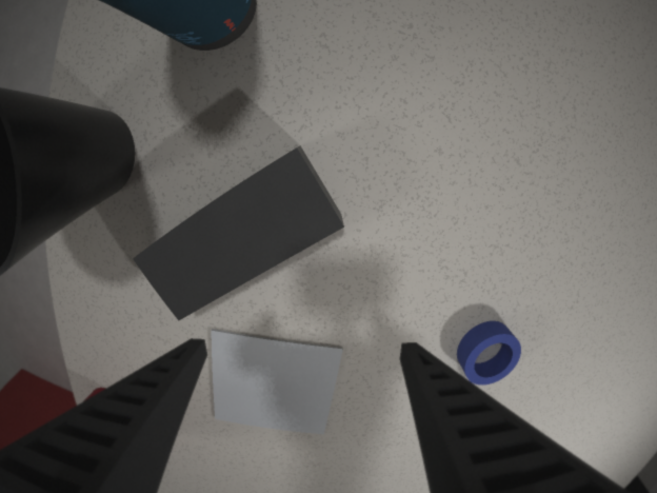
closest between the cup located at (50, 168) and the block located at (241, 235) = the cup
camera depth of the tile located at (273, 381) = 24.8 centimetres
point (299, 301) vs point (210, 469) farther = point (210, 469)
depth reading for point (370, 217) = 21.0 centimetres
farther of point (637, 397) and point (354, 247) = point (637, 397)
